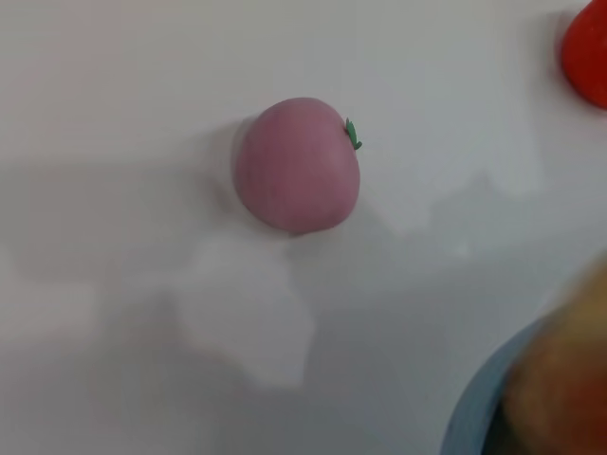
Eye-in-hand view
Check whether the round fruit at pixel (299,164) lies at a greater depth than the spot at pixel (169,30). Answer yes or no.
no
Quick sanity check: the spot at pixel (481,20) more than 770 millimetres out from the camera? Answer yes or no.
no
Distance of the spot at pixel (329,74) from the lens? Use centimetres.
32.8
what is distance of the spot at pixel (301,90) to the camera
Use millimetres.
318
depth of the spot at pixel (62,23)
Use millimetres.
290
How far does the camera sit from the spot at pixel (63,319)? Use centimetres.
23.9
